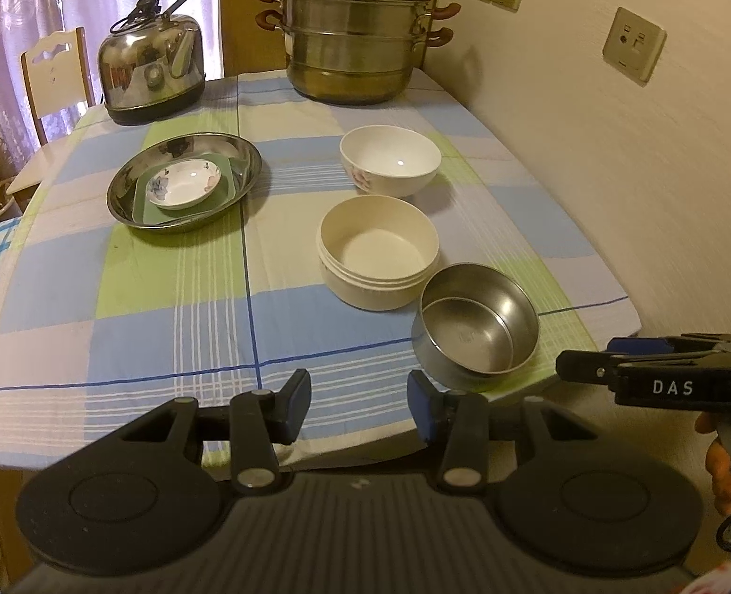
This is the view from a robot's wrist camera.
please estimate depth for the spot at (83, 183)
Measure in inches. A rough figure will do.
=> 16 in
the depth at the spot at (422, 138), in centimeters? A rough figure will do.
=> 42 cm
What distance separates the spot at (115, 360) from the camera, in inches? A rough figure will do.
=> 11 in
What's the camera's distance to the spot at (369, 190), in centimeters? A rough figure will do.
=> 39 cm
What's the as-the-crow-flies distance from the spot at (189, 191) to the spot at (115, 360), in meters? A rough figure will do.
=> 0.24 m
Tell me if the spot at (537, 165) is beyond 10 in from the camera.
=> yes
